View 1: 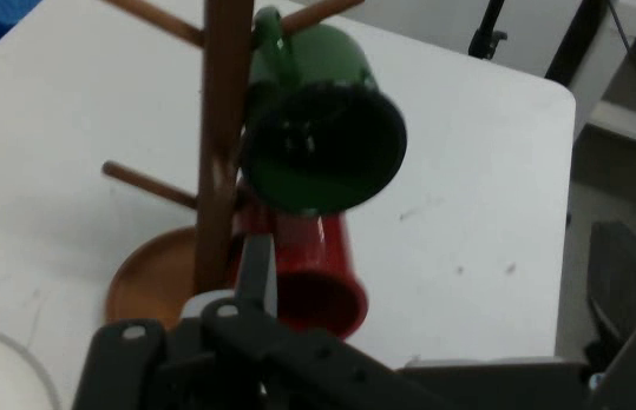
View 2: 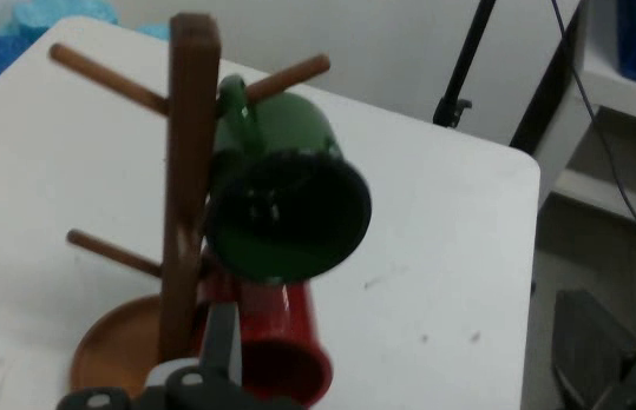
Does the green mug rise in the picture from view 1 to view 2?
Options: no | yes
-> no
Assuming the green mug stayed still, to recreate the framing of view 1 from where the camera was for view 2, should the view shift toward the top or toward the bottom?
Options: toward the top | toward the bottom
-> toward the bottom
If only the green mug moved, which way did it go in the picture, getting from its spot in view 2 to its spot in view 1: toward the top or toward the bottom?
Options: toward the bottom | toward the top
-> toward the top
